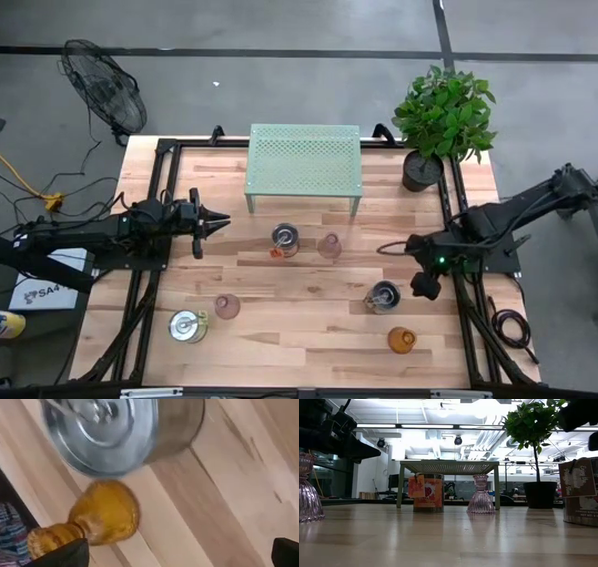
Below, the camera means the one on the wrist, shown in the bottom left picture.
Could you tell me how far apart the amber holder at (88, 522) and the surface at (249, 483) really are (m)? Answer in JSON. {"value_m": 0.139}
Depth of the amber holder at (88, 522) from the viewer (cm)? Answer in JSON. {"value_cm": 22.8}
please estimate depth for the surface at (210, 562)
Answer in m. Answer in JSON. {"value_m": 0.239}
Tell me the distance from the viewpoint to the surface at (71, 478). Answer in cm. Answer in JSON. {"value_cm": 29.0}
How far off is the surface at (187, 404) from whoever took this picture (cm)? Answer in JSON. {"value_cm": 17.3}
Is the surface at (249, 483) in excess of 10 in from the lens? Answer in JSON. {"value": false}
